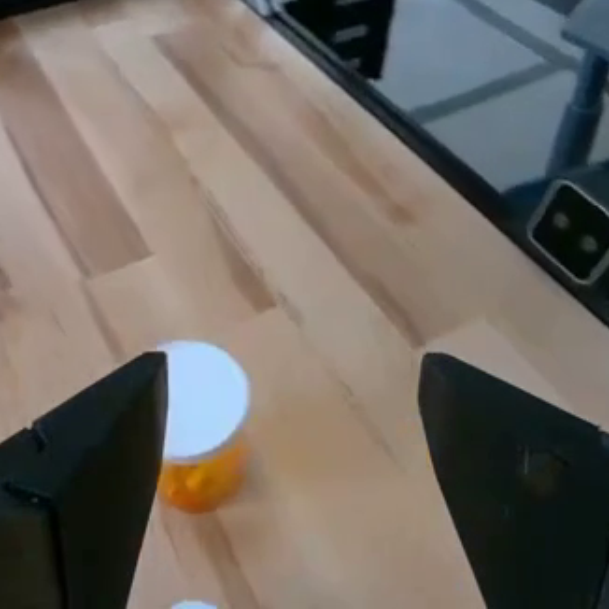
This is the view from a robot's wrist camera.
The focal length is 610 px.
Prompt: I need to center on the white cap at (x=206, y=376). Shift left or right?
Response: left

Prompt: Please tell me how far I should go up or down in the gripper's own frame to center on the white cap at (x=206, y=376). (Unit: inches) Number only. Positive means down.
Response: 2

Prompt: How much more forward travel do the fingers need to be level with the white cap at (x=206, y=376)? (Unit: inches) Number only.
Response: 4

